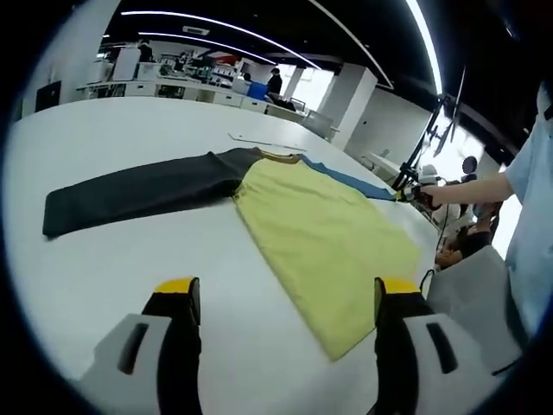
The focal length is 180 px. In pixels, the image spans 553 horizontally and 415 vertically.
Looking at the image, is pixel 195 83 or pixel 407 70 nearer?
pixel 195 83

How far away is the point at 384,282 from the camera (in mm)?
92

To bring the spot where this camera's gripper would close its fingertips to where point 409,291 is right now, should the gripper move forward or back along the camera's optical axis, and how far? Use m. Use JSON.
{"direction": "back", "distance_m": 0.048}

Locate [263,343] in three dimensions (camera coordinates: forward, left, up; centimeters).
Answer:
(11.2, 1.8, -11.3)

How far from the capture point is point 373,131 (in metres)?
4.520

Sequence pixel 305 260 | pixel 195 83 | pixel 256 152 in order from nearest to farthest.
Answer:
pixel 305 260, pixel 256 152, pixel 195 83

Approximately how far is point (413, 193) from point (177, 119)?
0.802 metres

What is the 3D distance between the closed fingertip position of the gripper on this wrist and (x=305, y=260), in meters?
0.090

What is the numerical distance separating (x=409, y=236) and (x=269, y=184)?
1.282 feet

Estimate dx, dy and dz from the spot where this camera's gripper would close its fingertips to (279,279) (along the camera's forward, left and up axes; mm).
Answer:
(49, 3, -28)

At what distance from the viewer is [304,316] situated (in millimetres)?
147

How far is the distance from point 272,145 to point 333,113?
4.324m

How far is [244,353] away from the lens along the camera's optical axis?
10.0 centimetres

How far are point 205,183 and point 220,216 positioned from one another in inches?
2.42

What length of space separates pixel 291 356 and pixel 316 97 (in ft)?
20.221

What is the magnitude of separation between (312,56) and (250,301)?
616.5 centimetres

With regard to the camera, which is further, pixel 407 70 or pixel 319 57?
pixel 319 57

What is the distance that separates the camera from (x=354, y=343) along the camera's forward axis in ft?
0.429

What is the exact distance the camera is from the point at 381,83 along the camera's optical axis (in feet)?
12.504

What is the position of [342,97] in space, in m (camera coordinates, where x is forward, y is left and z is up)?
(3.865, -1.439, 2.629)

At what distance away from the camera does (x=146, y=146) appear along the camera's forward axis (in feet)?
0.882

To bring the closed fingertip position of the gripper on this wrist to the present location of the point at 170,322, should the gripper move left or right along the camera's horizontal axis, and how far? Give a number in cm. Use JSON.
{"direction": "left", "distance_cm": 4.9}

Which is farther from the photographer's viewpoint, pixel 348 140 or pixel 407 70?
pixel 348 140

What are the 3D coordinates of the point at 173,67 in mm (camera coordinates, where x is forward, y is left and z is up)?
(3438, 3277, 3955)

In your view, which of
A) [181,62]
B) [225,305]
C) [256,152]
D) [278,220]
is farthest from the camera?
[181,62]

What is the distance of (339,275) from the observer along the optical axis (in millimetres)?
207

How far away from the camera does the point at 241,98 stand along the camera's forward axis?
2102mm
